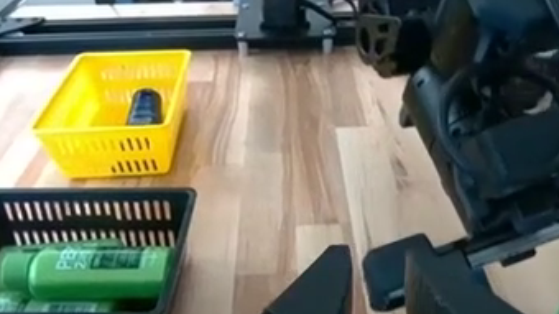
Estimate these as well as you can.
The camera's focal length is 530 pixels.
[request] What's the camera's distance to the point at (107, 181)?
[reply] Roughly 47.7 centimeters
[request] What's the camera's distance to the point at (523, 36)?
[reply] Roughly 25.5 centimeters
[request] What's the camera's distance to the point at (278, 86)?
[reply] Roughly 61.8 centimeters
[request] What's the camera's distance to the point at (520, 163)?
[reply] Roughly 24.9 centimeters
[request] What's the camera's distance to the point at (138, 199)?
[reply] Roughly 37.7 centimeters
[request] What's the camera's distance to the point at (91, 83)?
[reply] Roughly 57.0 centimeters
